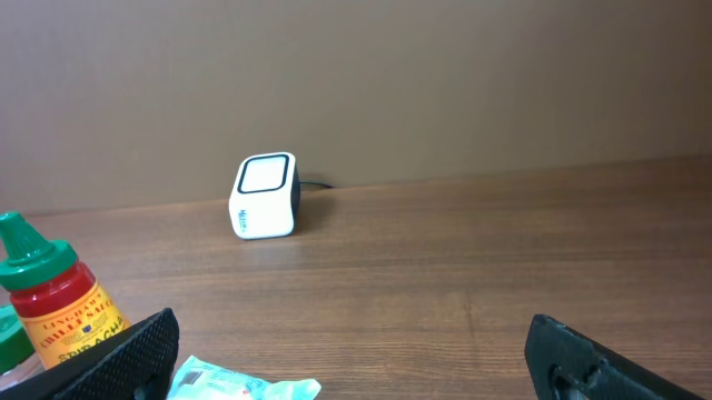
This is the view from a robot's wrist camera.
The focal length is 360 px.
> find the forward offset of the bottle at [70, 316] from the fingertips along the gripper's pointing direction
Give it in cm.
10.7 cm
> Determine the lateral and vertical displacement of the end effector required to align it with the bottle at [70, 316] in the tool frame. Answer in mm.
left by 185 mm, then down by 96 mm
